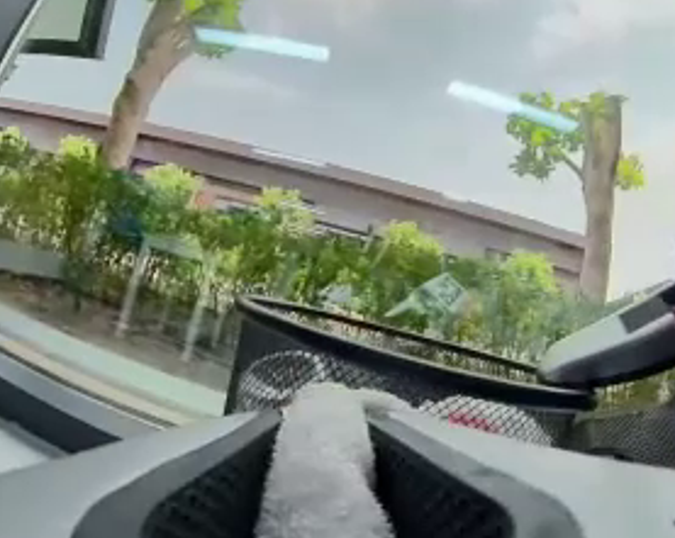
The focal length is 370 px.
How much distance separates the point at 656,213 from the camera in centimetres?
60.9

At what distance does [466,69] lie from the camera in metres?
0.62

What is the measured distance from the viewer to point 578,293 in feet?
1.93

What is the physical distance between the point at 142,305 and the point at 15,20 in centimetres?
59.2

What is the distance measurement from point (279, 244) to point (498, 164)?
1.344 feet

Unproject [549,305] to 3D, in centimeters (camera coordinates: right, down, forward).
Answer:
(36.0, 6.6, 58.4)

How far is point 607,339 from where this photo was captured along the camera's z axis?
7.08 inches

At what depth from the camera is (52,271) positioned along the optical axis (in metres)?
0.55

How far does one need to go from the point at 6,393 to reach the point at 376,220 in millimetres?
603

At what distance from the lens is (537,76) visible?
62.0 centimetres

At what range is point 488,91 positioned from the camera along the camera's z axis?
62.0cm

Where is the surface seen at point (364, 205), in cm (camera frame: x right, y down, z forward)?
(4.5, -10.5, 60.1)

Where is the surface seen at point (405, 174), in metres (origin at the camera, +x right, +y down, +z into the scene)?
(0.117, -0.161, 0.609)

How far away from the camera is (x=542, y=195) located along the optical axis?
606mm

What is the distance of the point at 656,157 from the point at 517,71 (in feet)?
1.15

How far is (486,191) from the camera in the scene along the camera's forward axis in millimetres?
607

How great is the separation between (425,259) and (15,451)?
63.6 centimetres

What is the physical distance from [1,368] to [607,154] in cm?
108.2
